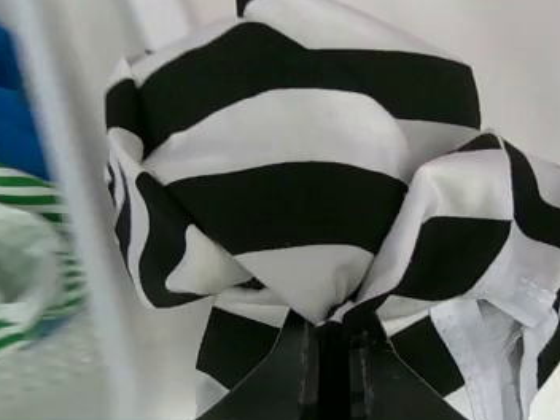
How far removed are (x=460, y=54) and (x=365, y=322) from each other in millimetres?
325

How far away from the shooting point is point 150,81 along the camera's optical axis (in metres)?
0.141

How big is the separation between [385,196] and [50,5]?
38.0 cm

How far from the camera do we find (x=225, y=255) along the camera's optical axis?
131mm

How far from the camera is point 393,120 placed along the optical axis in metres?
0.137

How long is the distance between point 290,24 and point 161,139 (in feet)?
0.130

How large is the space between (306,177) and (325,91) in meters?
0.020

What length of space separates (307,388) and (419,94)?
0.259 feet

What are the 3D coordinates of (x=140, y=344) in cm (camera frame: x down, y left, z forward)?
(8.6, 8.7, 40.0)

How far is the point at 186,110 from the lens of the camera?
0.135m

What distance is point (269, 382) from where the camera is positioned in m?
0.097

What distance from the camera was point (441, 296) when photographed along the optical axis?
0.133 metres

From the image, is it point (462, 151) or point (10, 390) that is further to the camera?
point (10, 390)

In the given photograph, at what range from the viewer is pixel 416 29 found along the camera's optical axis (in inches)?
16.20

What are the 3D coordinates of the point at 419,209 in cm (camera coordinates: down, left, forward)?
(0.0, -2.9, 12.5)

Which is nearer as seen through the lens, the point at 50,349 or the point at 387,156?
the point at 387,156

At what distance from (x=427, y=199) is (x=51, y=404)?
349 millimetres

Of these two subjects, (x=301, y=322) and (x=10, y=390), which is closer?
(x=301, y=322)

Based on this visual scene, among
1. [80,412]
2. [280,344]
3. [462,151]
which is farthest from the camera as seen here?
[80,412]

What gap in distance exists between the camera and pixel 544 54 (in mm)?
401

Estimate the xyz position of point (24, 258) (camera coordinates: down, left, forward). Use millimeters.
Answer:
(24, 122, 312)

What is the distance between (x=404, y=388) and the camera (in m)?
0.091

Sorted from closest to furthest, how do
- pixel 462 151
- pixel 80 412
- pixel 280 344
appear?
pixel 280 344
pixel 462 151
pixel 80 412
